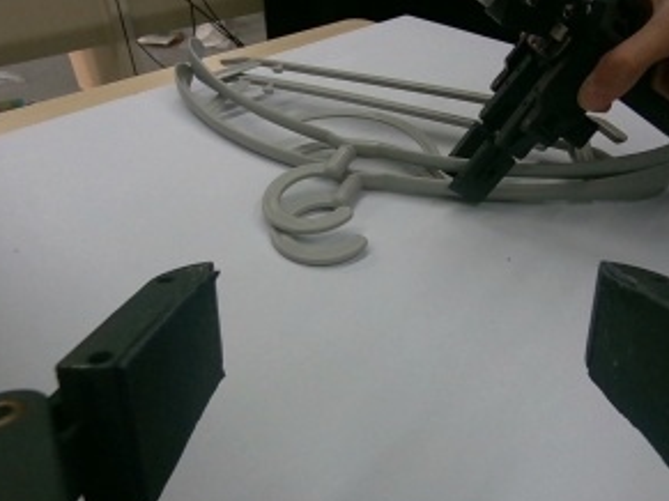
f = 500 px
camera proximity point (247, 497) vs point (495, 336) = point (247, 497)
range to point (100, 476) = 0.071m
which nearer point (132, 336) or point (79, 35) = point (132, 336)
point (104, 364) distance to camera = 0.067m
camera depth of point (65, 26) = 1.491m
